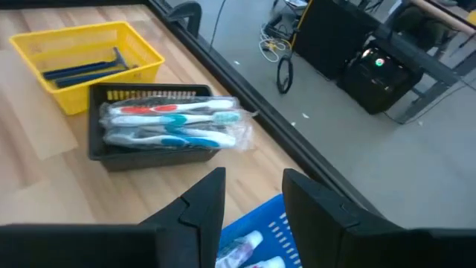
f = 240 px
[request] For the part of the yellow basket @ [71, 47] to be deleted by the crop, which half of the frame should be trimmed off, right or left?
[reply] left
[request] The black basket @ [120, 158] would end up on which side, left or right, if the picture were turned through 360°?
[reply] left
